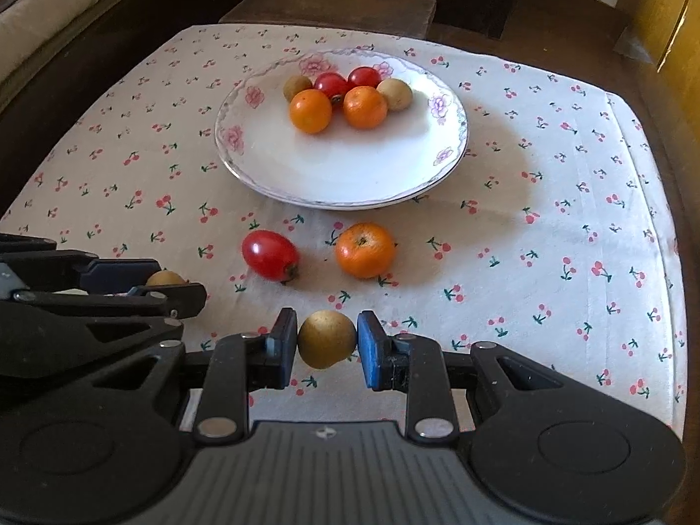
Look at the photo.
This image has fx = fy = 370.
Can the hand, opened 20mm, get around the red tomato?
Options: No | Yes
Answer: No
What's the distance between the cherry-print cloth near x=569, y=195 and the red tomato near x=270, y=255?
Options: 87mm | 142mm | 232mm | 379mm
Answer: 232mm
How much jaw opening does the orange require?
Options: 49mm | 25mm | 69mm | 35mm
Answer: 35mm
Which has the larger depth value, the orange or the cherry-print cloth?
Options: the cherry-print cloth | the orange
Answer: the cherry-print cloth
